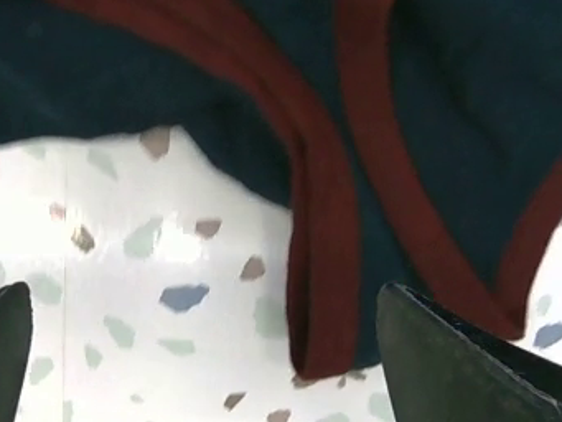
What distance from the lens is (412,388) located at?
0.128m

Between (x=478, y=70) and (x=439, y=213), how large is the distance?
0.178 feet

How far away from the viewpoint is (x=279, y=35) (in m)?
0.216

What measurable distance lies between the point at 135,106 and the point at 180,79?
18mm

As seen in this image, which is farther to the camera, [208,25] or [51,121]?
[51,121]

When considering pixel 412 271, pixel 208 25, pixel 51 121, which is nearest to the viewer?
pixel 208 25

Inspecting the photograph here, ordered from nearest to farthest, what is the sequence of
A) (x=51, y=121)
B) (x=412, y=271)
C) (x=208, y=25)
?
(x=208, y=25) → (x=51, y=121) → (x=412, y=271)

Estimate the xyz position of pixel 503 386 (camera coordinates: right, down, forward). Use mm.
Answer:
(30, 24, 91)

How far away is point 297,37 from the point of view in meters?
0.218

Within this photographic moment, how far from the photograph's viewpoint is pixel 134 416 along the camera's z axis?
10.55 inches

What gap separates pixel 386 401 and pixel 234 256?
0.289 feet

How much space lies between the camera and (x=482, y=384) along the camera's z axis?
9.7 centimetres

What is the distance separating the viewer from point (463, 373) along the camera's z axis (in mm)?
104

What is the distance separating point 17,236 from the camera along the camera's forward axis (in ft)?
0.820

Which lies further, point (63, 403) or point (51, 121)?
point (63, 403)

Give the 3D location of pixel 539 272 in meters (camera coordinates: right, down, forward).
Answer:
(0.101, 0.024, 0.266)

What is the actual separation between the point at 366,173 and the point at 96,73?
0.336ft

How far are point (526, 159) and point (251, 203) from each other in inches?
4.09

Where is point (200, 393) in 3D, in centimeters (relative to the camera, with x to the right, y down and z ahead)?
(-3.4, 7.6, 26.8)

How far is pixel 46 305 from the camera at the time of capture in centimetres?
25.6

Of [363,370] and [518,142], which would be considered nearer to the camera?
[518,142]

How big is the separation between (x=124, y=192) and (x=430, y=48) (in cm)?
12.4

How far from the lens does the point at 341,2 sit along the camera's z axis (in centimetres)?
21.1
